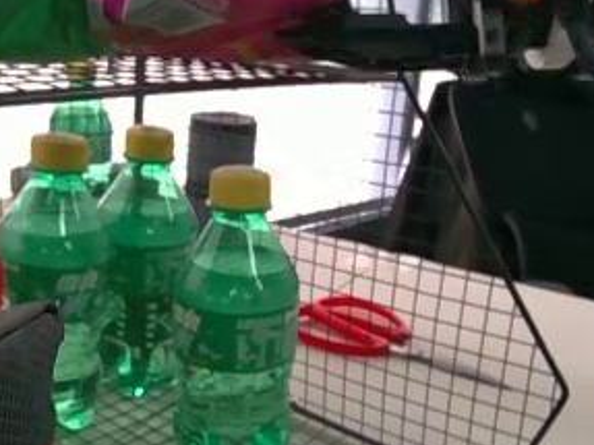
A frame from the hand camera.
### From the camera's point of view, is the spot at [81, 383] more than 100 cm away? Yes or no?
No

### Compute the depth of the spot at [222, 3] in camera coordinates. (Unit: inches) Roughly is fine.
11 in

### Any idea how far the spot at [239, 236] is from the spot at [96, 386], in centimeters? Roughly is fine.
13 cm

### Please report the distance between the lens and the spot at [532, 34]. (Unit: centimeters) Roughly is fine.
34 cm

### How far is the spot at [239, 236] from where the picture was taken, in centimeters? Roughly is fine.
37 cm

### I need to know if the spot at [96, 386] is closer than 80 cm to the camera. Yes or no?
Yes

